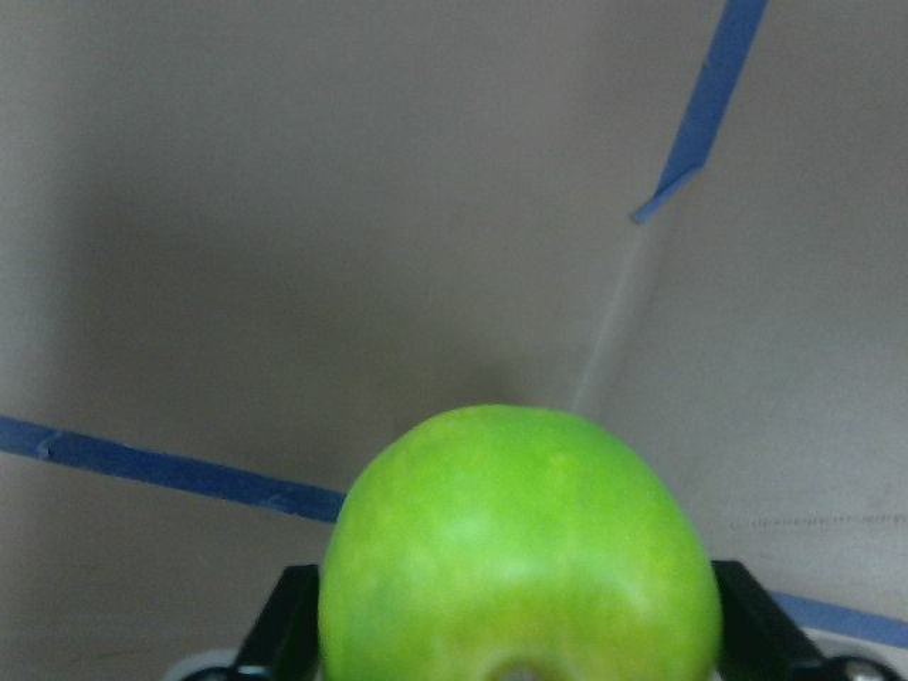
Operator: sideways and vertical correction to aim the gripper at the blue tape grid seen at (698, 119) in millimeters? Number only. Count right and up as positive.
Robot: [47, 112]
Operator: How deep is the blue tape grid seen at (698, 119) relative to the fingertips, in the gripper's pointing direction in millimeters? Number only.
Robot: 17
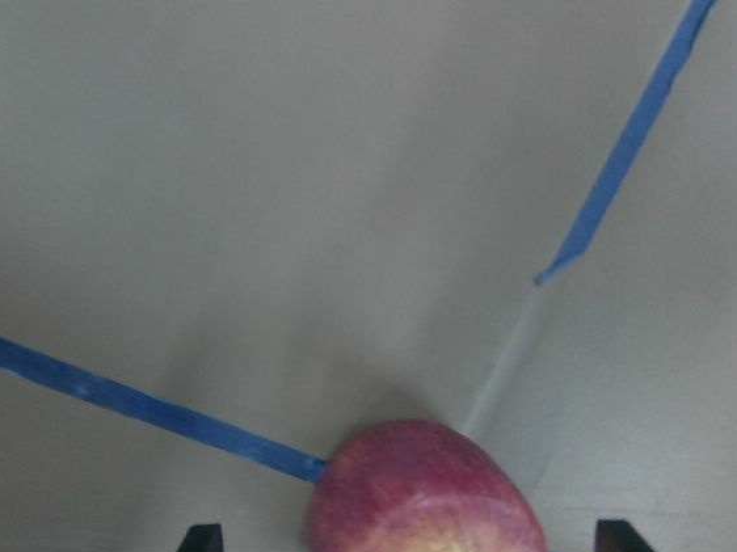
Operator: sideways and vertical correction to aim the gripper at the blue tape grid seen at (678, 51) in millimeters? Number only. Count right and up as positive.
Robot: [103, 146]
Operator: How deep is the blue tape grid seen at (678, 51) relative to the fingertips, in the gripper's pointing direction in millimeters? Number only.
Robot: 78
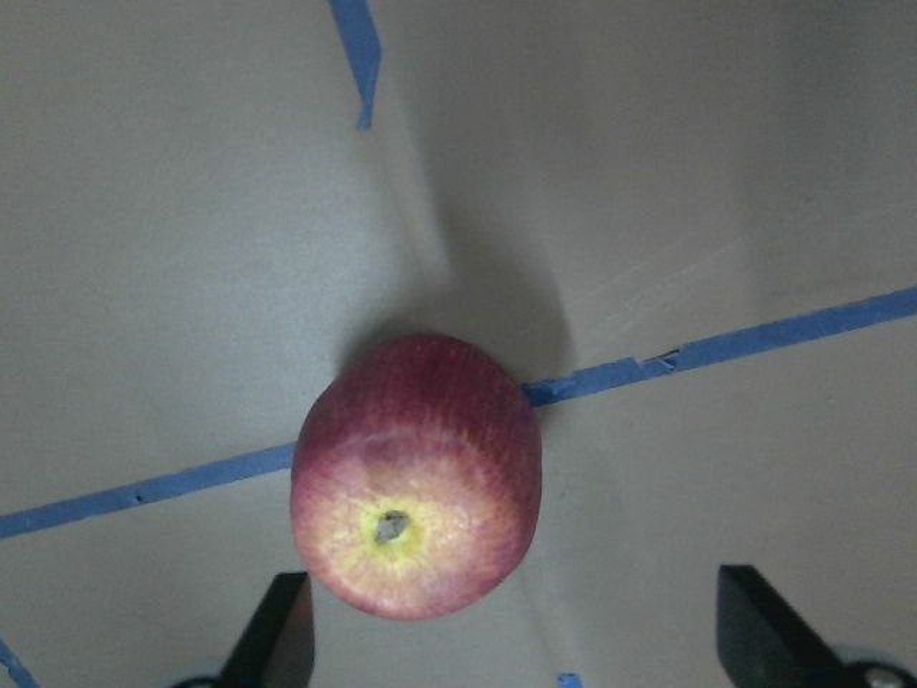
Operator: sideways and vertical correction to aim the gripper at the blue tape grid seen at (354, 49) in millimeters? Number only. Count right and up as positive.
Robot: [-41, 135]
Operator: How deep is the blue tape grid seen at (354, 49) relative to the fingertips, in the gripper's pointing direction in millimeters? Number only.
Robot: 38
